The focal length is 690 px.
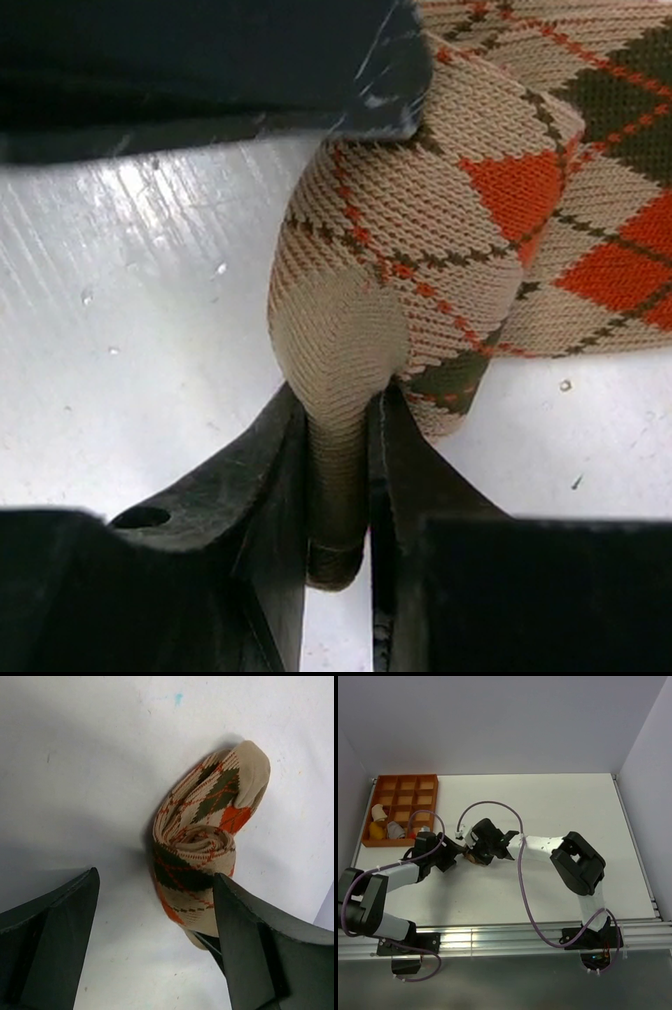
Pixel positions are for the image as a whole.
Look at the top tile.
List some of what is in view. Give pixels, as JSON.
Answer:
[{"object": "argyle sock", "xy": [564, 188]}]

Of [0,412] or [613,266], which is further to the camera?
[0,412]

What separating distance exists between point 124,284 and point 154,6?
0.349 ft

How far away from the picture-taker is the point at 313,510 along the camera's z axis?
12.7 cm

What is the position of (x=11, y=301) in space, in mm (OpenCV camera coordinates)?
(-79, -8, 170)

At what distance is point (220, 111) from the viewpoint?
77 mm

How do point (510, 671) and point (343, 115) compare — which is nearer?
point (510, 671)

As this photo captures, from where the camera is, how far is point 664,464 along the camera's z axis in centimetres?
17.0

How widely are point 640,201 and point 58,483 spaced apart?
0.15 m

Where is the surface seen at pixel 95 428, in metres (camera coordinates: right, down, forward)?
(-0.060, 0.023, 0.176)

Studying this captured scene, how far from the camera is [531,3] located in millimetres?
140

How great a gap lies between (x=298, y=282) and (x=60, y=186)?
75 mm

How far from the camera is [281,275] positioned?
126mm

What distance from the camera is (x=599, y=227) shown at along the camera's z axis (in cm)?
14.7

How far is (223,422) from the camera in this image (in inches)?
6.83

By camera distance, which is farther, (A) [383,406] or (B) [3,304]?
(B) [3,304]

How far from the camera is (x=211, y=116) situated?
7.5 centimetres
